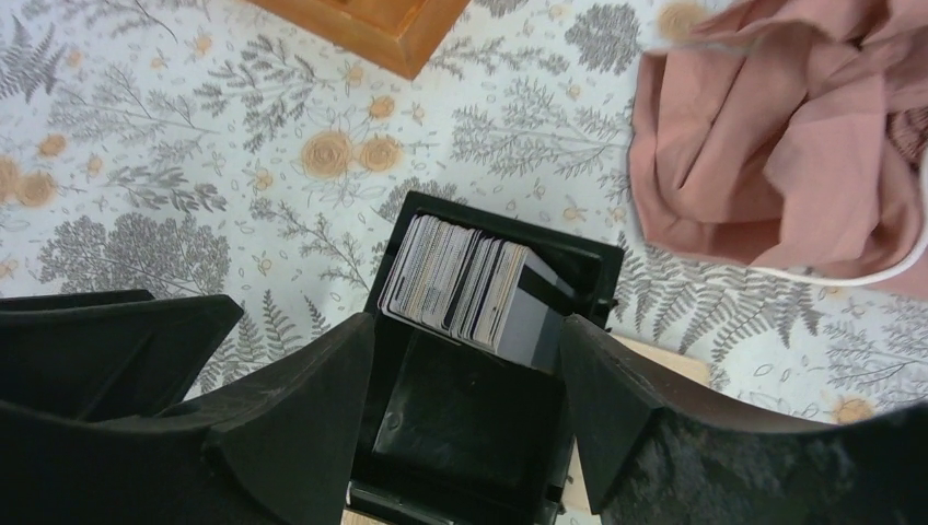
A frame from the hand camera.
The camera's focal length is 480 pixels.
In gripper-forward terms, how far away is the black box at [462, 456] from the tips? 1.8 cm.
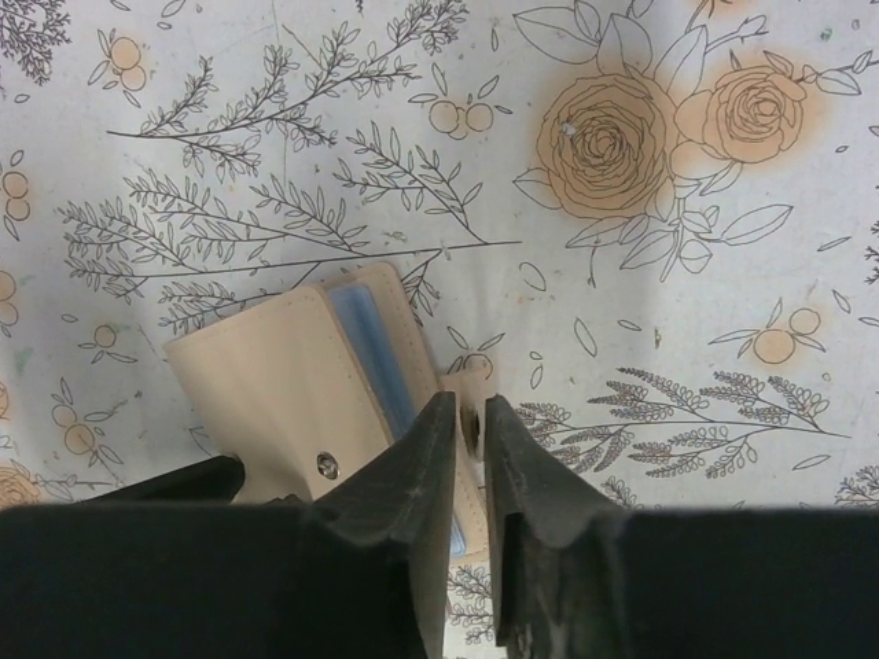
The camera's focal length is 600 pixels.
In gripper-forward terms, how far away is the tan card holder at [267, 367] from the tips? 2.5 cm.
